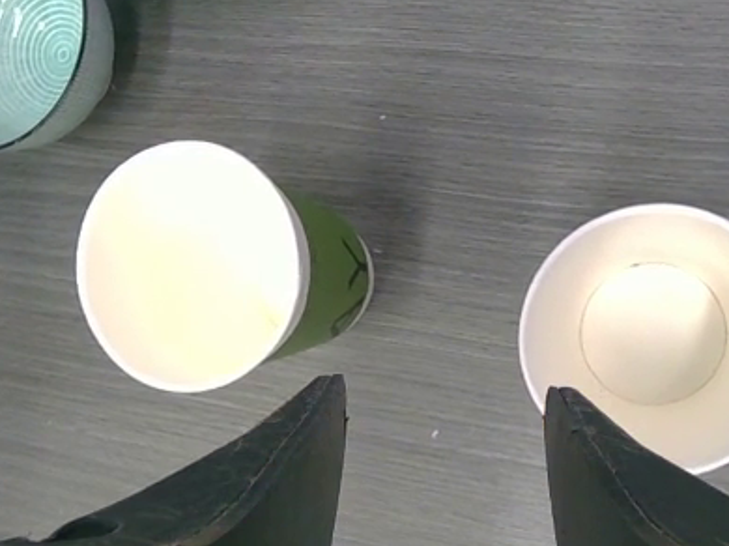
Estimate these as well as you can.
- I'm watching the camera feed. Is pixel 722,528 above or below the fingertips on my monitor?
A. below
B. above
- A.
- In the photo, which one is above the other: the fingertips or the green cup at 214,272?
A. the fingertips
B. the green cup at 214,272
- B.
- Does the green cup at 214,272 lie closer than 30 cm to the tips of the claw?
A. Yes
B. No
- A.
